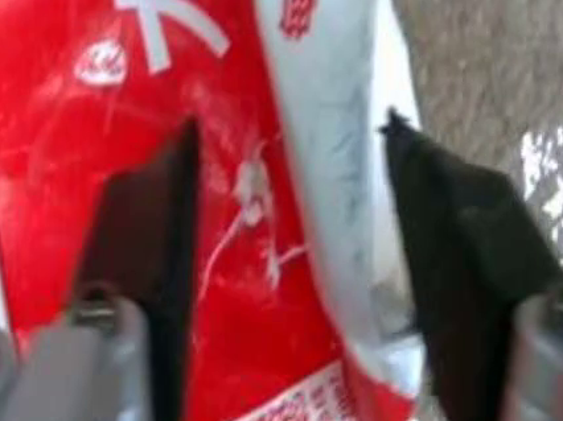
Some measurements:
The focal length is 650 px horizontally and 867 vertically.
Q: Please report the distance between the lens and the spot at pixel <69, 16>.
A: ~13.0 cm.
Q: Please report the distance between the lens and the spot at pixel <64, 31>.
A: ~12.9 cm.
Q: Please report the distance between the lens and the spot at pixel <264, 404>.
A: ~14.2 cm.
